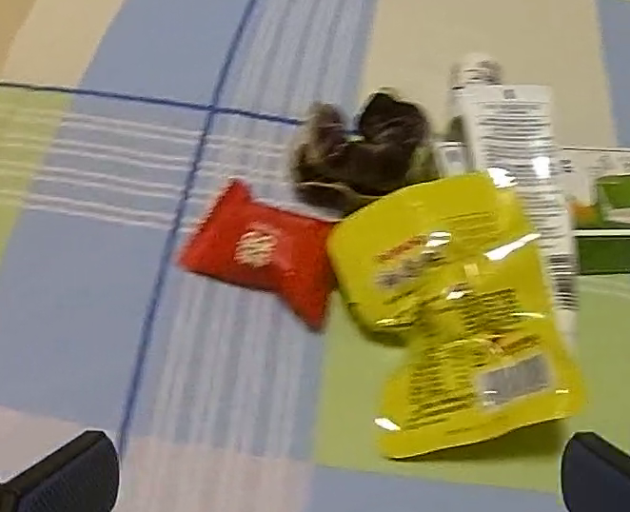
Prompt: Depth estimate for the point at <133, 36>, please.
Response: 381mm.

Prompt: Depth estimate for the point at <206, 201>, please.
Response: 326mm.

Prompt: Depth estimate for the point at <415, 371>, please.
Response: 270mm.

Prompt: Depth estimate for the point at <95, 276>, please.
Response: 298mm.

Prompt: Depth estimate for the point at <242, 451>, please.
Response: 260mm.

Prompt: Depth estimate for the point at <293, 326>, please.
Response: 293mm.

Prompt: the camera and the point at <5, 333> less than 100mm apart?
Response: no

